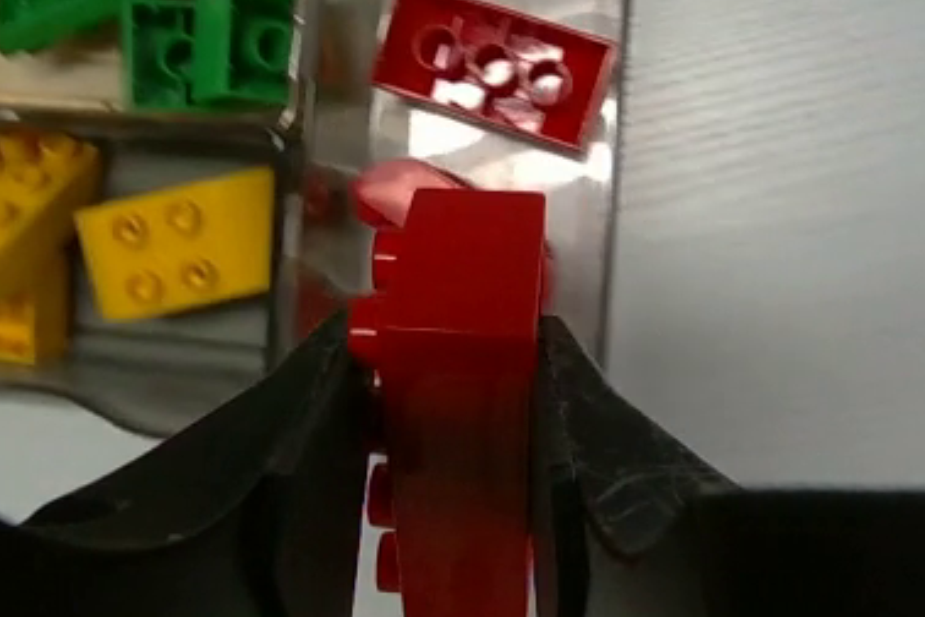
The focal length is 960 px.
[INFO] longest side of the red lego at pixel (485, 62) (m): 0.063
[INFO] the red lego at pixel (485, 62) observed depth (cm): 27.1
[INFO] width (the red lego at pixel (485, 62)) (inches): 1.3
